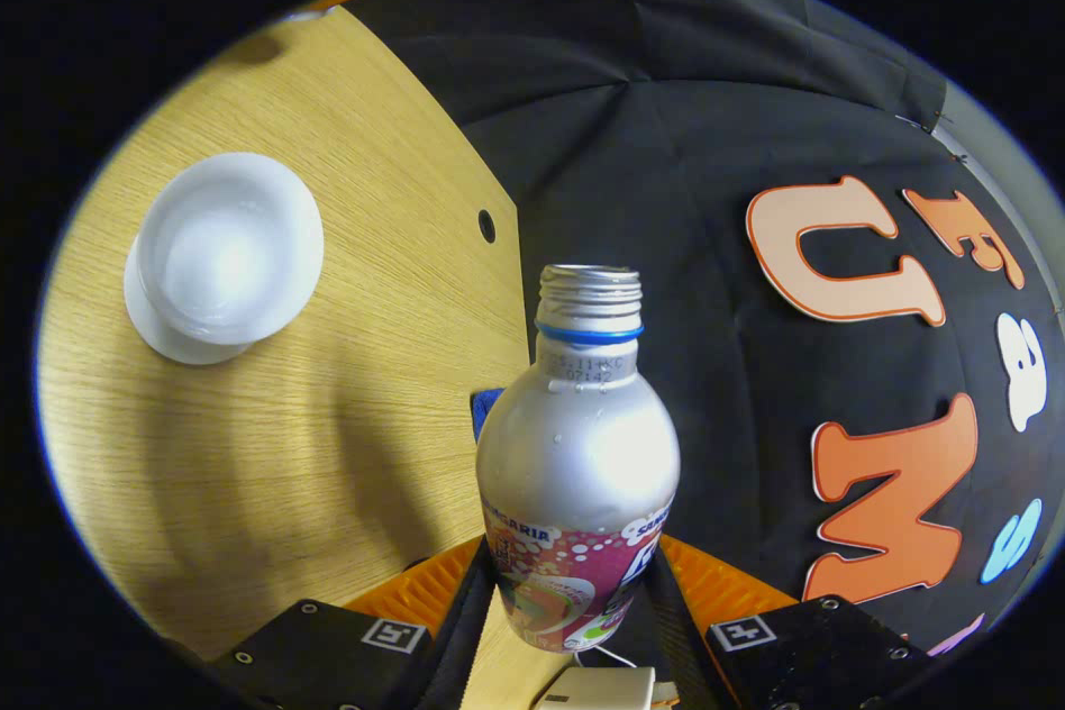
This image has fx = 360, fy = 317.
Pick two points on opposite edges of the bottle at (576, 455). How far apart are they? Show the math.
Actual size ≈ 5.8 cm
Edge pixels: (477, 473), (676, 439)
Apparent size = √((676 − 477)² + (473 − 439)²) = 202 px
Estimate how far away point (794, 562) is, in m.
0.360
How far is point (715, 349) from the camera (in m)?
0.437
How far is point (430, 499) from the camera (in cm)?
24.4
